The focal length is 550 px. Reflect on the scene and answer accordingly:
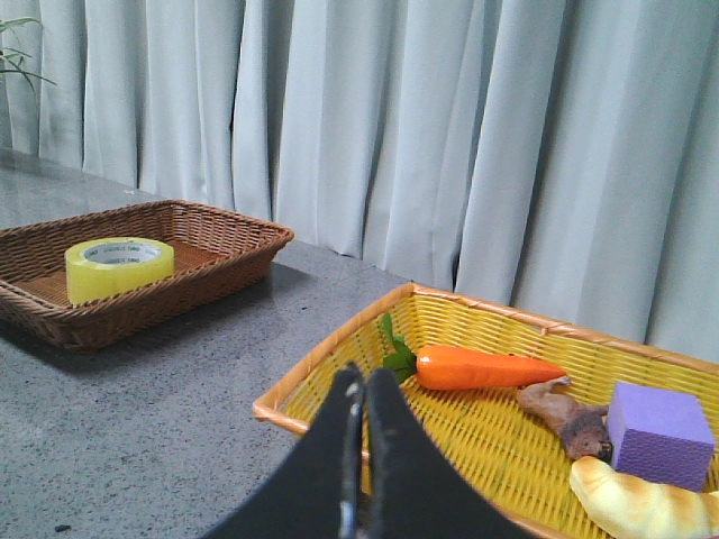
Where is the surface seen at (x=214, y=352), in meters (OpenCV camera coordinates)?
(-0.150, 0.094, 0.551)

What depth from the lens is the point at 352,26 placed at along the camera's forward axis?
0.754m

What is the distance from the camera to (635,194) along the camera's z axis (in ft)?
2.007

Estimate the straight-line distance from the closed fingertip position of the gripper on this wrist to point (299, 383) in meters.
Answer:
0.306

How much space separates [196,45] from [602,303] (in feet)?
2.387

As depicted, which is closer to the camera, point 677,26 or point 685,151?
point 677,26

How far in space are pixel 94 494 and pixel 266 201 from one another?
60.3cm

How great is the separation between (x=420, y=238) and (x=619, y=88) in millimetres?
297

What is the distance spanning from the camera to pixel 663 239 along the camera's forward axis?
2.065 ft

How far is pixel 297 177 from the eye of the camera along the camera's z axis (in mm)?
866

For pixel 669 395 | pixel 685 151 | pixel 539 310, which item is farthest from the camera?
pixel 539 310

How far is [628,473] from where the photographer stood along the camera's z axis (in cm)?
40.4

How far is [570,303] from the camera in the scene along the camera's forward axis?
2.247ft

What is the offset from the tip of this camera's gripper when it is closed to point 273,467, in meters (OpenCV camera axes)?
(-0.068, 0.124, 0.294)

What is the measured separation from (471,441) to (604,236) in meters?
0.317

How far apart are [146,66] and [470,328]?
0.826 m

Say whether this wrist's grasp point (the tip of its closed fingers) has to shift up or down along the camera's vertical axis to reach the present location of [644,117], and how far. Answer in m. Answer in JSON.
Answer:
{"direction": "up", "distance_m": 0.181}

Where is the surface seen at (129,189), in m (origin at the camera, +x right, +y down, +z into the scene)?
(-0.464, -0.136, 1.097)

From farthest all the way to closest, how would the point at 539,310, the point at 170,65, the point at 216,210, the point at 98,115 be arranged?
the point at 98,115
the point at 170,65
the point at 216,210
the point at 539,310

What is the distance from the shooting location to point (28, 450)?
0.401 meters

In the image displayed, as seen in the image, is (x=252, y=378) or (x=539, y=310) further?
(x=539, y=310)

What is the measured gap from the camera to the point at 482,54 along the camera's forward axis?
2.199 ft

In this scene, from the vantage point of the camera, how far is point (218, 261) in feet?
1.994

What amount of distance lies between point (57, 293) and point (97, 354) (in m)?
0.135

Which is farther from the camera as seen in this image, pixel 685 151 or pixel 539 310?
pixel 539 310

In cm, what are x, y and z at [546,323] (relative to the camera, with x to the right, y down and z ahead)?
(17.8, 6.4, 53.7)

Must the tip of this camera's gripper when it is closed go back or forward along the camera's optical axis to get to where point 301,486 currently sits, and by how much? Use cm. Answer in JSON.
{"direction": "back", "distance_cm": 4.5}
